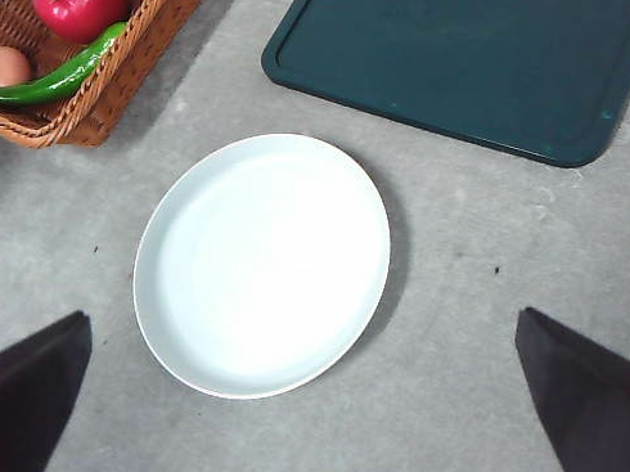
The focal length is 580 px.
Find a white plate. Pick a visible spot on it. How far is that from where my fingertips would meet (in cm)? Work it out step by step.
Where the fingertips would meet: pixel (308, 327), depth: about 12.3 cm
White plate: pixel (262, 257), depth: about 40.7 cm
Forward = object depth - fingertip depth = 40.7 - 12.3 = 28.4 cm
Right of the fingertips: about -3.0 cm
Down from the fingertips: about 1.9 cm
Total distance = sqrt(forward^2 + right^2 + down^2) = sqrt(28.4^2 + (-3.0)^2 + 1.9^2) = 28.6 cm
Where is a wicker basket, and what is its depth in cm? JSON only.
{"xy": [82, 118], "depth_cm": 46.3}
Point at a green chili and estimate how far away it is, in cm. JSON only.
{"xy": [63, 81], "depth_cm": 48.7}
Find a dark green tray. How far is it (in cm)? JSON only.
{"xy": [508, 49], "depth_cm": 41.9}
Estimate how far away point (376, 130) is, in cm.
42.9
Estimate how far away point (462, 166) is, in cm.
39.6
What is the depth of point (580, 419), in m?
0.10
